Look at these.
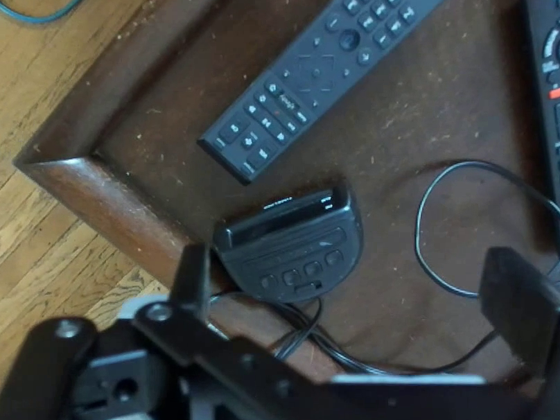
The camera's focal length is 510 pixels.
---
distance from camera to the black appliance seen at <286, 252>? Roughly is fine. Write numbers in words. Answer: thirty-three centimetres
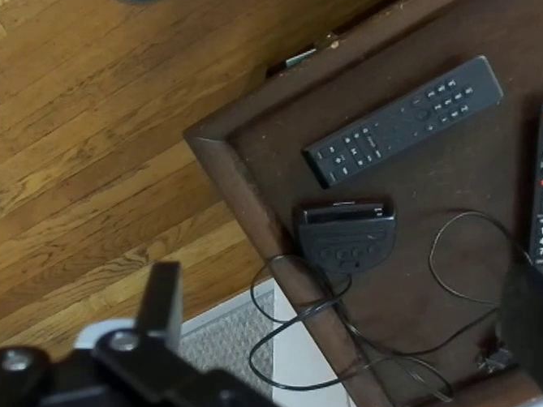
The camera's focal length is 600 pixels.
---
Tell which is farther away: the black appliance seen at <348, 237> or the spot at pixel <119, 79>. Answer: the spot at pixel <119, 79>
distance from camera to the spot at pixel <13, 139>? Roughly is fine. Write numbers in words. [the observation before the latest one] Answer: ninety-nine centimetres
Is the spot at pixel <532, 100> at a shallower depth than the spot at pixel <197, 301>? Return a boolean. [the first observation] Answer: false
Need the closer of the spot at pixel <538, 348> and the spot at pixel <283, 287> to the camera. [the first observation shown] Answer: the spot at pixel <538, 348>
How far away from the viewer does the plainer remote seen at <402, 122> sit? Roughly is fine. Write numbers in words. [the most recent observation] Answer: fifty-five centimetres
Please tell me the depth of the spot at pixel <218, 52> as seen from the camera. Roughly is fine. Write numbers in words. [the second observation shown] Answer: one hundred twenty-one centimetres
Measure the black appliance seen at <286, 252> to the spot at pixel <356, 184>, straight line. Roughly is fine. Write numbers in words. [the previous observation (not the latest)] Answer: seven centimetres
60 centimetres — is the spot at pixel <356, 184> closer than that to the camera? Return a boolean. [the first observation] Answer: true
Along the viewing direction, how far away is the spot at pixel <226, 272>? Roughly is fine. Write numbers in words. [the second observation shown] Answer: one hundred thirty-eight centimetres
